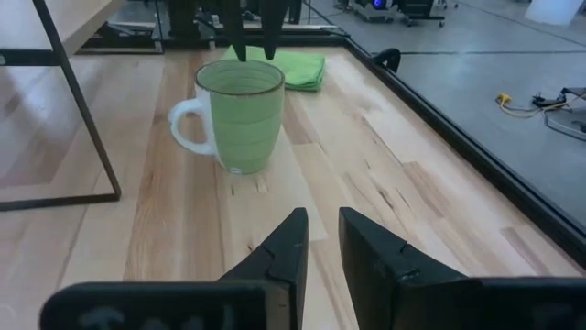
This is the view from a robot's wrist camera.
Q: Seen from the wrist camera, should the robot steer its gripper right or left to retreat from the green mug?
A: right
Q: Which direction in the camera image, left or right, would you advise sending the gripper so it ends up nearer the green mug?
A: left
